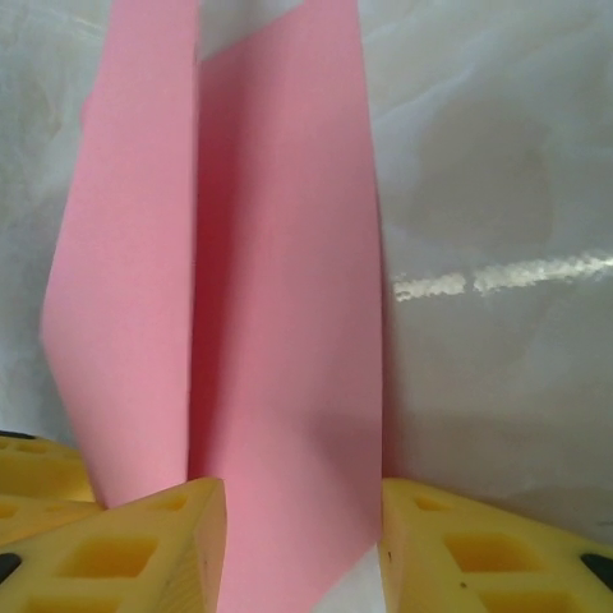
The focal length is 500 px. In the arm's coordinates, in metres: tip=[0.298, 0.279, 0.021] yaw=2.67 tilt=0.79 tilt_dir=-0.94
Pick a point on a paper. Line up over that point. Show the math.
Paper: pixel (286, 256)
Where the gripper would land: (339, 481)
Error right in the picture: about -0.013 m
Error up in the picture: about 0.045 m
Picture right, in the arm's axes = (cos(yaw), sin(yaw)) = (cos(2.67), sin(2.67)) = (-0.891, 0.454)
Picture up, in the arm's axes = (-sin(yaw), cos(yaw)) = (-0.454, -0.891)
Move = error right * picture right + error up * picture up = -0.013 * (-0.891, 0.454) + 0.045 * (-0.454, -0.891) = (-0.009, -0.046) m
Goal = tip + move = (0.298, 0.279) + (-0.009, -0.046) = (0.289, 0.233) m
Distance to move = sqrt((-0.009)^2 + (-0.046)^2) = 0.047 m
Lined up before moving (within 0.02 m)? 0.047 >= 0.02, so no
